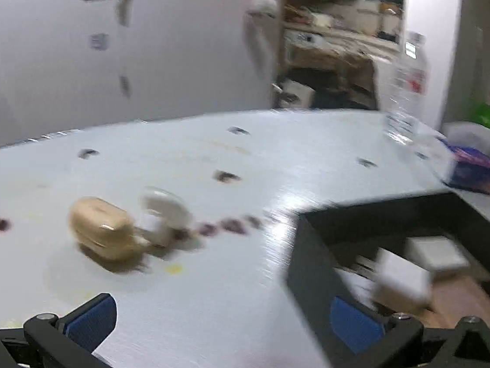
need width of the gold earbud case
Roughly is fine. Reply in plain English. The gold earbud case: about 5 cm.
At what distance from the camera does the gold earbud case appear? Roughly is fine. Reply in plain English. I'd say 26 cm.
Let me know the depth of the box. Roughly is fine. Reply in plain English. Roughly 20 cm from the viewpoint.
